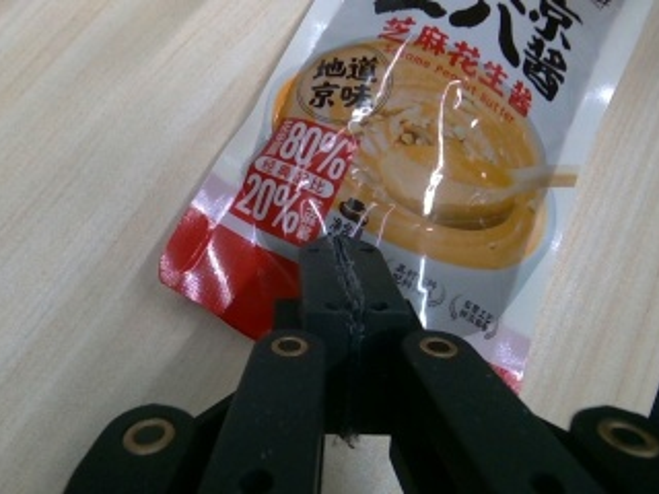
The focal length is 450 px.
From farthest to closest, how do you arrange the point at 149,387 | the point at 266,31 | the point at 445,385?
the point at 266,31
the point at 149,387
the point at 445,385

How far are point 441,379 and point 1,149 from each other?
4.72 inches

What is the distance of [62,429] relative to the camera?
0.100m

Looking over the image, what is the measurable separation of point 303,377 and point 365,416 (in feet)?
0.074

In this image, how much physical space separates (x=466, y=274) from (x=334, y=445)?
0.174ft

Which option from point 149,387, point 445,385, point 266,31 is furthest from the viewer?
point 266,31

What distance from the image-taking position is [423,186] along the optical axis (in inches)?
4.47

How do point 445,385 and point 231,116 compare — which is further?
point 231,116

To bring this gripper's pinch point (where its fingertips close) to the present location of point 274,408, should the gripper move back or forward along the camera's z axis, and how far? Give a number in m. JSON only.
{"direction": "back", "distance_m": 0.057}

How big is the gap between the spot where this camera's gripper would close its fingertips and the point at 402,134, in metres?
0.040

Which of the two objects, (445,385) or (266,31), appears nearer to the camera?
(445,385)

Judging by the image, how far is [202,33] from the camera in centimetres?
12.8

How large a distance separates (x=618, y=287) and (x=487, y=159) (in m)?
0.058

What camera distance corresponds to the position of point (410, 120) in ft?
0.377

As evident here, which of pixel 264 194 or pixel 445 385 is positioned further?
pixel 264 194

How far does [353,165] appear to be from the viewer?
0.112 metres

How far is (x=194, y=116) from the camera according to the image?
0.122m

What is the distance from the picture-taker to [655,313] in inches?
5.35

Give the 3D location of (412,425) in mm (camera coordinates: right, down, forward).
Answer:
(13, 28, 70)

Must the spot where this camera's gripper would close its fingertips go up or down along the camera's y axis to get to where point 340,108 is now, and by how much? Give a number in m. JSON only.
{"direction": "up", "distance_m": 0.043}

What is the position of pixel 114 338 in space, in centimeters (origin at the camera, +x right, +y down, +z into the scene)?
(-5.3, 2.3, 10.6)

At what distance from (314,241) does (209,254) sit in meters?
0.029

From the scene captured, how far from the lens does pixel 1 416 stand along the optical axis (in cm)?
9.8

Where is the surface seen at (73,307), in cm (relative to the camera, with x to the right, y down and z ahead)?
(-6.3, 1.5, 10.6)

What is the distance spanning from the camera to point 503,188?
121mm

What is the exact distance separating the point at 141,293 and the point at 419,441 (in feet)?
0.248

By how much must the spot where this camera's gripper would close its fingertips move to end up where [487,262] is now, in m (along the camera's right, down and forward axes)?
(0.039, -0.004, 0.004)
